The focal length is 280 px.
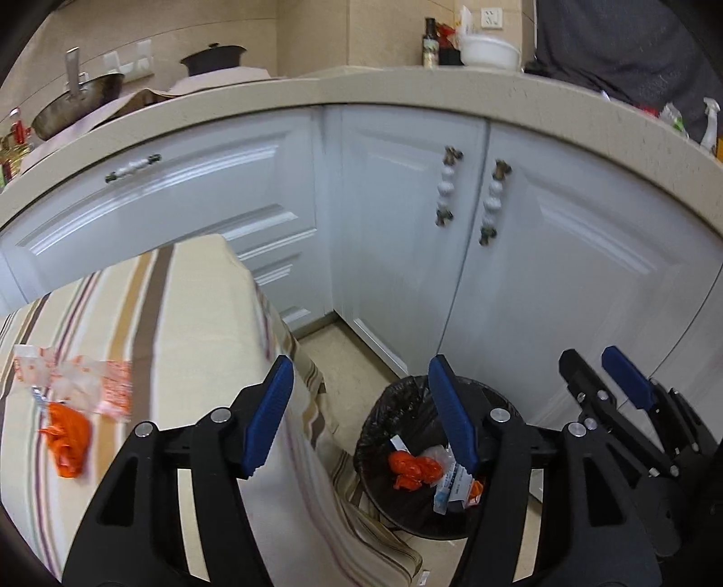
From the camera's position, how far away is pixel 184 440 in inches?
2.57

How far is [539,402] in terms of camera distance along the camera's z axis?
37.1cm

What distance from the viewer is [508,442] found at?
0.061 meters

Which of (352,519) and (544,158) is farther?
(352,519)

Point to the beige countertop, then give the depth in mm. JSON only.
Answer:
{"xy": [316, 95], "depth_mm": 480}

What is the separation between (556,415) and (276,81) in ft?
2.588

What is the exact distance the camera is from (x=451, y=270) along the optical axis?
1.449 feet

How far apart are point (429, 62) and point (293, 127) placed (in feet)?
1.433

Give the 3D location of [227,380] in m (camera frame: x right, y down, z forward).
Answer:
(-0.095, 0.063, 0.174)

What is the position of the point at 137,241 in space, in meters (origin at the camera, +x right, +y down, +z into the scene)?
(-0.452, -0.101, 0.420)

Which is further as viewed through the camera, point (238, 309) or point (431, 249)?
point (431, 249)

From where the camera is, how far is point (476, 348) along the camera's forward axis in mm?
461

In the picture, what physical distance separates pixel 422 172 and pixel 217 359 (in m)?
0.380

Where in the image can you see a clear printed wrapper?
(77, 379)

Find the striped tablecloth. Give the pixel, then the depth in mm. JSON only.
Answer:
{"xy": [181, 316], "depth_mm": 220}

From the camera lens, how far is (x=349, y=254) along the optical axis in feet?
2.316

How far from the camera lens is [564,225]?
25.9 centimetres

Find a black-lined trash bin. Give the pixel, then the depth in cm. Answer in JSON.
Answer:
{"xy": [384, 420], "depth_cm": 39.9}

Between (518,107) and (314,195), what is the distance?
52.1 centimetres

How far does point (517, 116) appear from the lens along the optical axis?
8.79 inches

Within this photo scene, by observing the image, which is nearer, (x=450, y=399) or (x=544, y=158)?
(x=450, y=399)

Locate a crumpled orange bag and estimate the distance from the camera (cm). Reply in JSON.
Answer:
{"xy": [414, 470], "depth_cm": 35.1}
